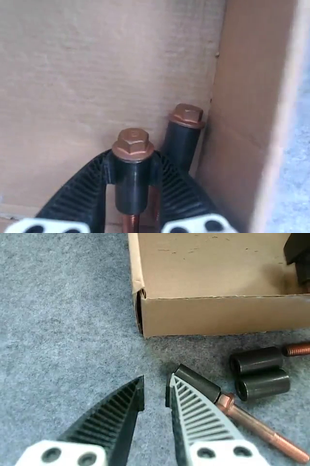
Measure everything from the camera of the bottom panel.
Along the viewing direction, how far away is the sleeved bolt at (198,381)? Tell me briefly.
154 mm from the camera.
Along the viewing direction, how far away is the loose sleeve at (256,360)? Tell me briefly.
159 mm from the camera.
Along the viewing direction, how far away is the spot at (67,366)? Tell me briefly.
170 mm from the camera.
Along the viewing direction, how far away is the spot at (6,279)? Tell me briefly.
193 mm from the camera.
